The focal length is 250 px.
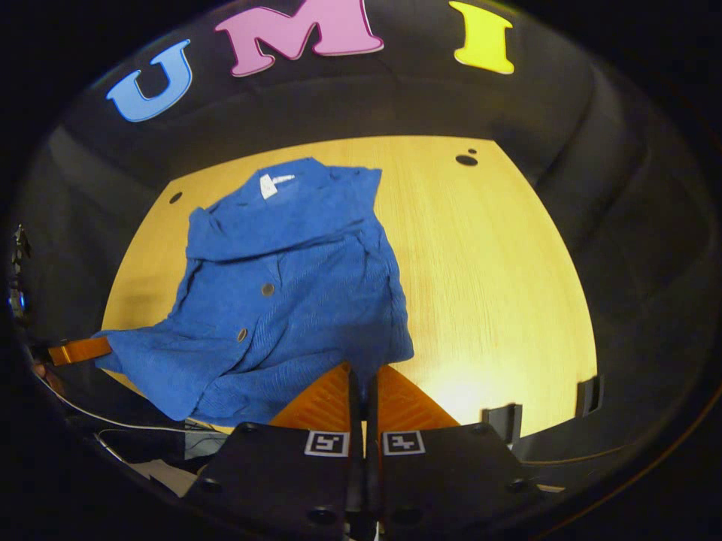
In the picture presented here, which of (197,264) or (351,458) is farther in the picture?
(197,264)

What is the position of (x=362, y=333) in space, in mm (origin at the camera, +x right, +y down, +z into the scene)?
(2, 93, 303)

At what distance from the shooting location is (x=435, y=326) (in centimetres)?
31.0

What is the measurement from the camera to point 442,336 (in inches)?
11.85

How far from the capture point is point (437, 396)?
0.258 meters

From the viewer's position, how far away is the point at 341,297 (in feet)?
1.118

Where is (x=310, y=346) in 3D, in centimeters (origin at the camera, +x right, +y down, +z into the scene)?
(-6.7, 11.2, 29.8)

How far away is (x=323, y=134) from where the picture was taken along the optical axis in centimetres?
59.0

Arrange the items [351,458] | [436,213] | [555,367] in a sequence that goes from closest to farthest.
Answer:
[351,458], [555,367], [436,213]

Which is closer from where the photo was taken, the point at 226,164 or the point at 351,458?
the point at 351,458

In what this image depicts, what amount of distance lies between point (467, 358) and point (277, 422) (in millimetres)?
277

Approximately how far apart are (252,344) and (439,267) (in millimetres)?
304

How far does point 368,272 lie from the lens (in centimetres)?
35.7

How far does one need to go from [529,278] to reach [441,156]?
41.1cm

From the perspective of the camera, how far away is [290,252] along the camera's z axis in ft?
1.289

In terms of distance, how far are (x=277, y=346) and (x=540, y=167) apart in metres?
1.034

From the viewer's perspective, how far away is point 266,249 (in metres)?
0.369

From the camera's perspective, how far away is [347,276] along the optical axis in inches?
14.10

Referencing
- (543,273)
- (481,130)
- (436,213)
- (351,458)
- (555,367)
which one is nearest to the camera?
(351,458)

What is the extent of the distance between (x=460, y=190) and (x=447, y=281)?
25.5 centimetres

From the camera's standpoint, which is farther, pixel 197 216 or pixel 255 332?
pixel 197 216

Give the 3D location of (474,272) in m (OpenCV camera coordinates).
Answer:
(0.178, 0.003, 0.348)

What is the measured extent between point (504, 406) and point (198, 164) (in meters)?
1.038
